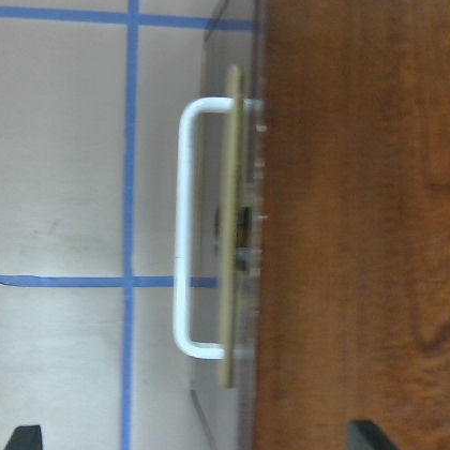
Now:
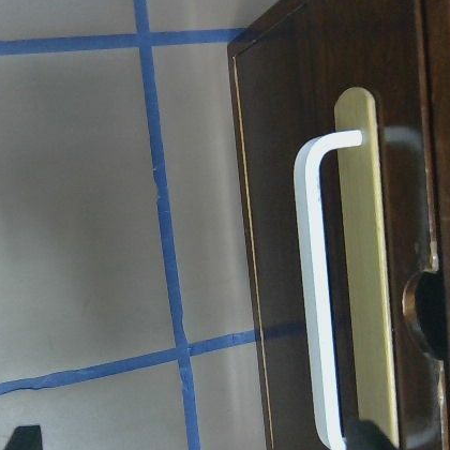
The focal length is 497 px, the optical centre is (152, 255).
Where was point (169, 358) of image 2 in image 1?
[117, 284]
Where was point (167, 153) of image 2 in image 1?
[140, 115]
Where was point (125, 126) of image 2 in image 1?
[108, 88]
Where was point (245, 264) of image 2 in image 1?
[194, 218]
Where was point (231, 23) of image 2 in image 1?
[213, 12]
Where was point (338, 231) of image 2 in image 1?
[220, 181]
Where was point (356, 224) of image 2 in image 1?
[223, 173]
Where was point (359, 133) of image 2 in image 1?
[230, 101]
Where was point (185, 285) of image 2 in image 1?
[139, 226]
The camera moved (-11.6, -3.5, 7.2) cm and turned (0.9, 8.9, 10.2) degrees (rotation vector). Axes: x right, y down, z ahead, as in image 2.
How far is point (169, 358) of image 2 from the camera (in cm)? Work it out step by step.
Same point in image 1: (117, 284)
Lens distortion: small
With the camera's turn undone = (117, 284) rotated by (-0.9, -8.9, -10.2) degrees = (45, 305)
Shift in x = 45 - 169 = -124 px
Pixels from centre = 45 - 152 = -107 px
Depth = (focal length * move right - pixels from centre * move ahead) / shift = (497 * (-11.6) - (-107) * 7.2) / (-124) = (-5765.2 - (-770.4)) / (-124) = -4994.8 / (-124) = 40.3 cm
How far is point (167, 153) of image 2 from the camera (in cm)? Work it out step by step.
Same point in image 1: (140, 115)
Lens distortion: small
With the camera's turn undone = (140, 115) rotated by (-0.9, -8.9, -10.2) degrees = (38, 132)
Shift in x = 38 - 167 = -129 px
Pixels from centre = 38 - 152 = -114 px
Depth = (focal length * move right - pixels from centre * move ahead) / shift = (497 * (-11.6) - (-114) * 7.2) / (-129) = (-5765.2 - (-820.8)) / (-129) = -4944.4 / (-129) = 38.3 cm
